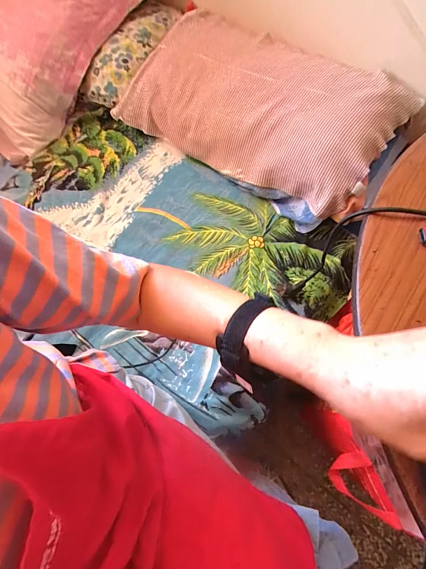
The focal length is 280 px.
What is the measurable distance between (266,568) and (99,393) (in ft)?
0.976

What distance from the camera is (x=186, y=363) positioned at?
0.599m

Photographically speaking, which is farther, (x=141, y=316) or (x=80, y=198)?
(x=80, y=198)

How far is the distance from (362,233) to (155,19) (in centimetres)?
78.7

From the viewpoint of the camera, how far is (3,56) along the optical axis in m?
0.698

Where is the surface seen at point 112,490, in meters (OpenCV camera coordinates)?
(-0.119, 0.244, 0.335)

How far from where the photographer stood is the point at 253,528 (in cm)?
35.5

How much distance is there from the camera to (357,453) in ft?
1.918

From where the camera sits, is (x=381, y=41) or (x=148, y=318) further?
(x=381, y=41)

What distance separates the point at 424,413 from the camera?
16.2 cm

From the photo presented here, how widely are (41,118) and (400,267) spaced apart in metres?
0.909

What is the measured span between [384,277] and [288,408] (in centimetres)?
75.7

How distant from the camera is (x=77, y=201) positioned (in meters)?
0.742

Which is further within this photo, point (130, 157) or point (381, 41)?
point (381, 41)

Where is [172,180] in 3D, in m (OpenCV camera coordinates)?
(-0.109, -0.280, 0.768)

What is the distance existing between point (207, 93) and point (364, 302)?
62.0 cm

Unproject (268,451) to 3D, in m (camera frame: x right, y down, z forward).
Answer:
(0.185, 0.556, 0.934)

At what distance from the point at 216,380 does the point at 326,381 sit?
39.7cm

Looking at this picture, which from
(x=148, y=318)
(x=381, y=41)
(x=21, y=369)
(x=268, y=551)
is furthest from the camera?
(x=381, y=41)

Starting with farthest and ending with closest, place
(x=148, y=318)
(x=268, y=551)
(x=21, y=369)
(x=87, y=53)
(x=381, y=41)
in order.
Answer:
(x=381, y=41), (x=87, y=53), (x=268, y=551), (x=148, y=318), (x=21, y=369)

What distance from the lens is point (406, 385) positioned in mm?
170

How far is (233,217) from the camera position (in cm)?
72.1

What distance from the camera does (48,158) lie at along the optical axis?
2.606ft
